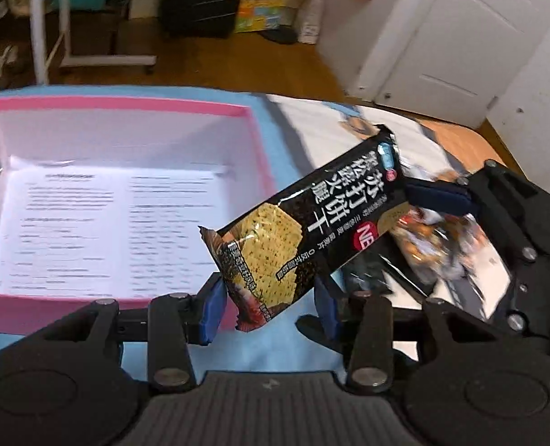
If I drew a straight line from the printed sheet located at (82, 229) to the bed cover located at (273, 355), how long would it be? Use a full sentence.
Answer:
As the crow flies, the printed sheet located at (82, 229) to the bed cover located at (273, 355) is 9.2 in.
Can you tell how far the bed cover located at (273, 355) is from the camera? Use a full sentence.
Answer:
The bed cover located at (273, 355) lies at roughly 12.4 in from the camera.
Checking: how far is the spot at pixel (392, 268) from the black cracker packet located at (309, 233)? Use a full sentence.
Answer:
The black cracker packet located at (309, 233) lies at a distance from the spot at pixel (392, 268) of about 11.5 in.
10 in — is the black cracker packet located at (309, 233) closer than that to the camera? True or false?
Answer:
true
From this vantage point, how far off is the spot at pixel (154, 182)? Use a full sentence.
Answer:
The camera sees the spot at pixel (154, 182) at a depth of 14.8 in.
